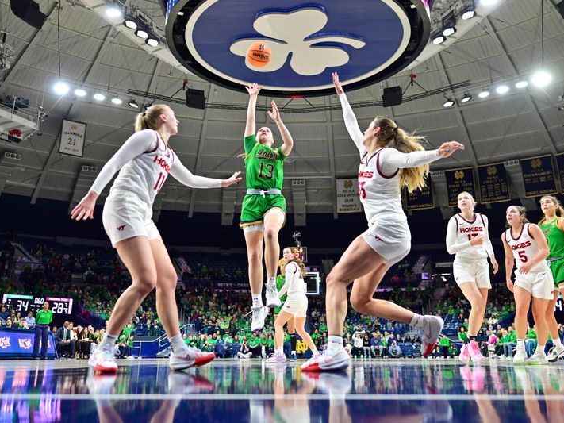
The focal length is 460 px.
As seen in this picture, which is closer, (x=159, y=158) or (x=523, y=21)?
(x=159, y=158)

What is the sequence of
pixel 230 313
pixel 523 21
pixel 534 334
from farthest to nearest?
pixel 230 313 > pixel 523 21 > pixel 534 334

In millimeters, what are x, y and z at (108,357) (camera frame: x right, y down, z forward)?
(-1281, 1076, 3399)

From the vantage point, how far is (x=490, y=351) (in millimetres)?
15145

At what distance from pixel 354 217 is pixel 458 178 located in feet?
27.7

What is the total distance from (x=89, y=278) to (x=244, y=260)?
1015 centimetres

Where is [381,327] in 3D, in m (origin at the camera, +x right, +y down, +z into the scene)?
(4.94, 5.77, 23.29)

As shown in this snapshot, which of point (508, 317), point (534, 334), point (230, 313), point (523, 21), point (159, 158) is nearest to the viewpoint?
point (159, 158)

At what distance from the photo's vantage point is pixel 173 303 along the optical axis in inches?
148

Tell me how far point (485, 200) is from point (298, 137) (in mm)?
9968

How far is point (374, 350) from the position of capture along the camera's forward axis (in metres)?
19.0

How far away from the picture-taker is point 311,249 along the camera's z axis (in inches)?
1267

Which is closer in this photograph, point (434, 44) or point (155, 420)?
point (155, 420)

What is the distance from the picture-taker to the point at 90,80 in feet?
66.8

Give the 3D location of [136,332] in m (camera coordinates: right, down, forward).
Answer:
(-6.20, 5.15, 19.71)

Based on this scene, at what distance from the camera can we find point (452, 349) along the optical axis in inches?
712

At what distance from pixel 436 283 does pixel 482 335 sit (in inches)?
438

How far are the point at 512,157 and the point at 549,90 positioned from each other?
439cm

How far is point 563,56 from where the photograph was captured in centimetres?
1946

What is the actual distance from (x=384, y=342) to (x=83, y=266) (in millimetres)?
18651

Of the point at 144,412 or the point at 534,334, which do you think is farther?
the point at 534,334

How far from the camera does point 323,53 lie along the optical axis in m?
8.56

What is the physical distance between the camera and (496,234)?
3012cm
